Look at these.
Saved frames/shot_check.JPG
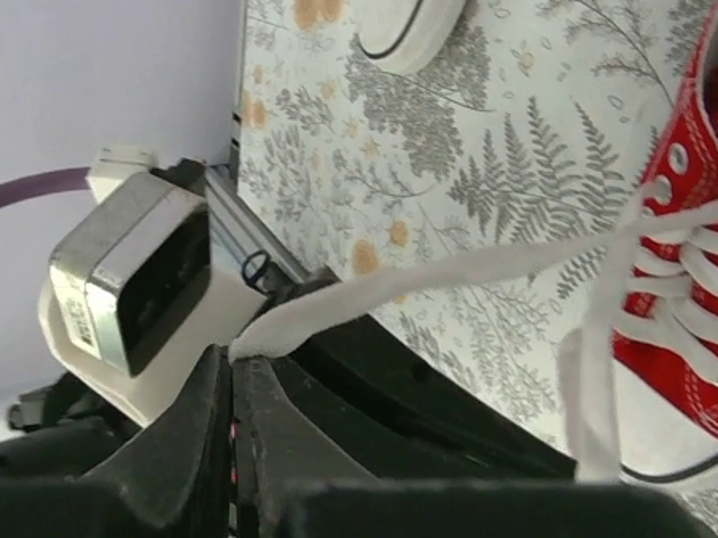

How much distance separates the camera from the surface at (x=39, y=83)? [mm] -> About 683 mm.
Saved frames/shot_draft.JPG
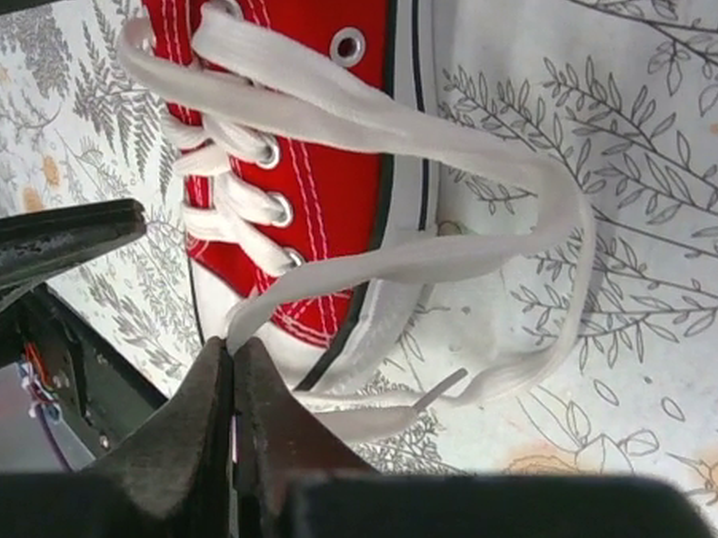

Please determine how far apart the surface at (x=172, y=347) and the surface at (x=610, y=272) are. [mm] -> About 239 mm.
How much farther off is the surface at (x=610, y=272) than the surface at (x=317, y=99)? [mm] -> About 36 mm.
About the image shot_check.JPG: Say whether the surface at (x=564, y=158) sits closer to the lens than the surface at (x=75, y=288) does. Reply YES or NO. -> NO.
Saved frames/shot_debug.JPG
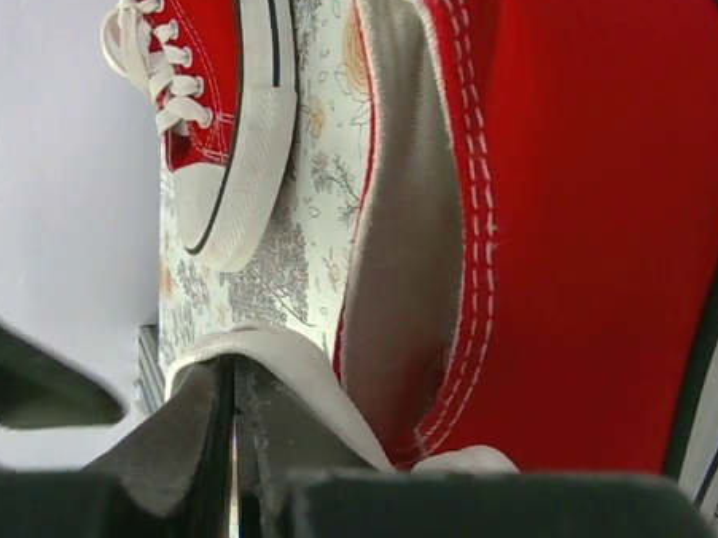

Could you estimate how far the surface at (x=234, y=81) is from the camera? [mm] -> About 301 mm.
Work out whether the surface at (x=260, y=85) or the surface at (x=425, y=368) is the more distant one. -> The surface at (x=260, y=85).
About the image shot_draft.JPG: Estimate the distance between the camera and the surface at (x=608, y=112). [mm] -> About 162 mm.
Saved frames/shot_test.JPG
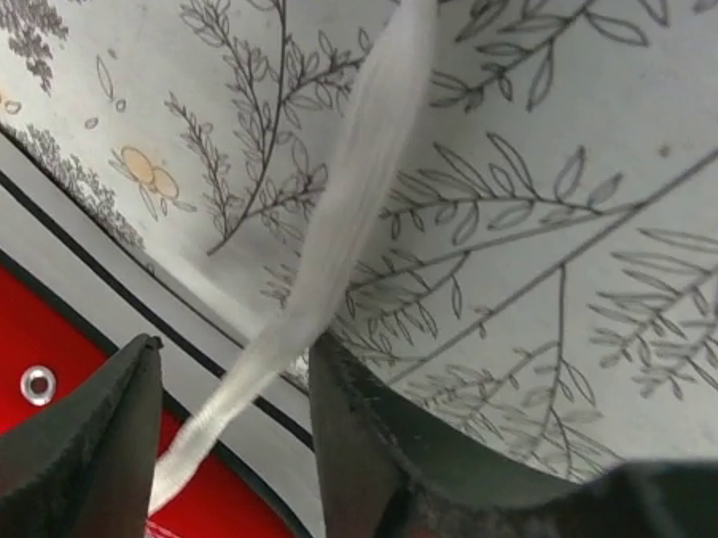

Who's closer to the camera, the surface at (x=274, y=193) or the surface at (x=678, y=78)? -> The surface at (x=678, y=78).
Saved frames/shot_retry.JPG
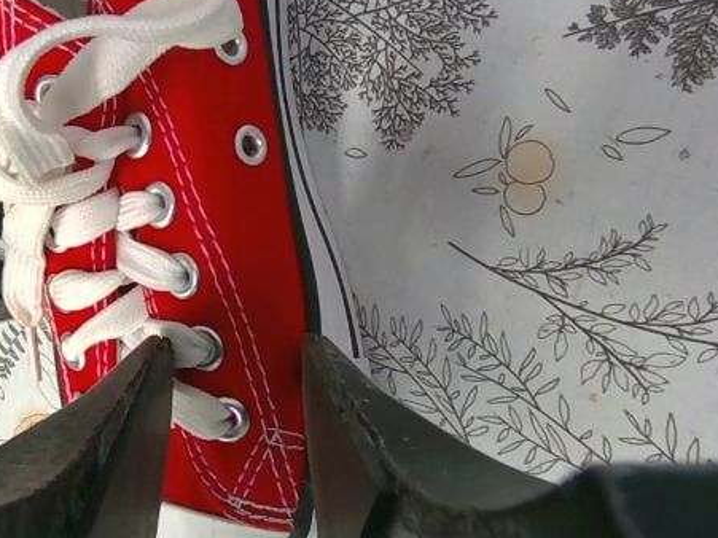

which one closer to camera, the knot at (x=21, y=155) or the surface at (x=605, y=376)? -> The knot at (x=21, y=155).
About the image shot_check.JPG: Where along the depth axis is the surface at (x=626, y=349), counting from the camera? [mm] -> About 302 mm.
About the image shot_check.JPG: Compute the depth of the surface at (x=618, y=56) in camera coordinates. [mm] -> About 333 mm.
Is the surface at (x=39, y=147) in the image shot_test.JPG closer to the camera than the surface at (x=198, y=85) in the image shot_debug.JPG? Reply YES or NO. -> YES.
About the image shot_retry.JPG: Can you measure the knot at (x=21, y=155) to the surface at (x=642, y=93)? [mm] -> About 125 mm.
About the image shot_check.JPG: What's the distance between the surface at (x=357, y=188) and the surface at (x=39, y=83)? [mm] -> About 389 mm.
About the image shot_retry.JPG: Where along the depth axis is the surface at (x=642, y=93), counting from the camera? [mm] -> About 150 mm.
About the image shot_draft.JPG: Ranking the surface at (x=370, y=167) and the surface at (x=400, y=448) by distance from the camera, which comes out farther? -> The surface at (x=400, y=448).
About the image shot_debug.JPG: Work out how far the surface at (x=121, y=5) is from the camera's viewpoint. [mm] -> About 321 mm.
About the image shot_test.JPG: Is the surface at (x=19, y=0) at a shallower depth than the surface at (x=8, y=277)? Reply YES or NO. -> YES.
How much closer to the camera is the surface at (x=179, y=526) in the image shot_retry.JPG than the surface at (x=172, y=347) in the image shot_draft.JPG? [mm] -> 197 mm.
